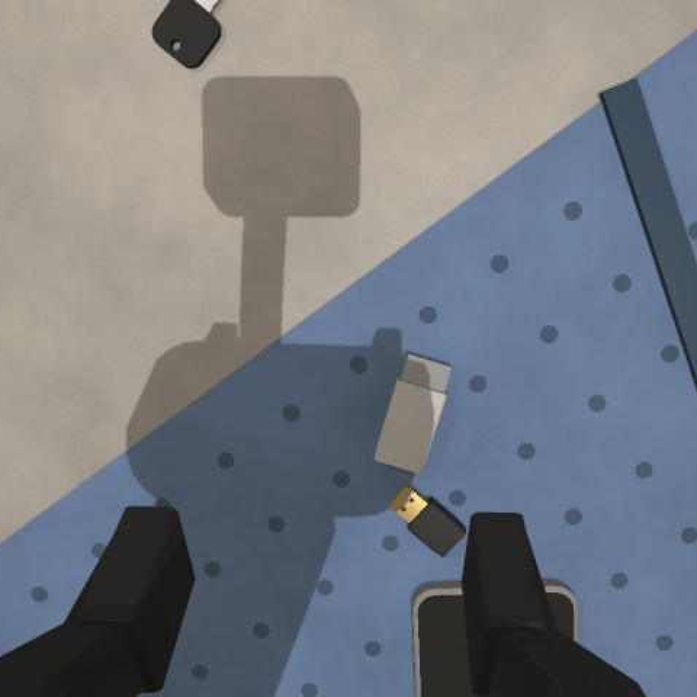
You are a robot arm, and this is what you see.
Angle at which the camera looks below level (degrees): 80
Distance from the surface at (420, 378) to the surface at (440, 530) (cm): 6.5
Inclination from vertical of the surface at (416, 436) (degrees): 90
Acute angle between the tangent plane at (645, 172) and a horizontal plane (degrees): 0
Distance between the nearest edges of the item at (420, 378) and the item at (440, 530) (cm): 0.8
